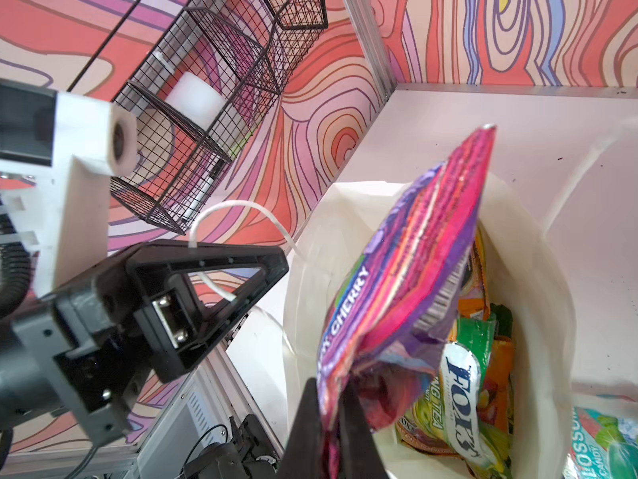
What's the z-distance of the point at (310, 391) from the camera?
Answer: 3.3 in
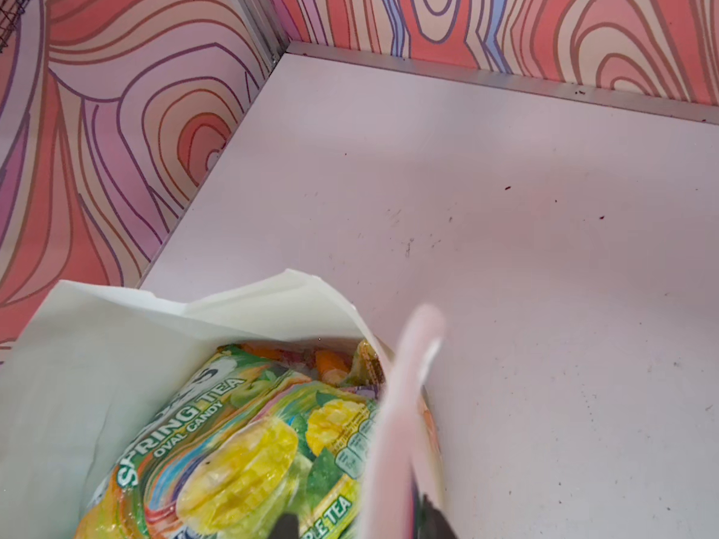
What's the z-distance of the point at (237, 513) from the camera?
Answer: 5.8 in
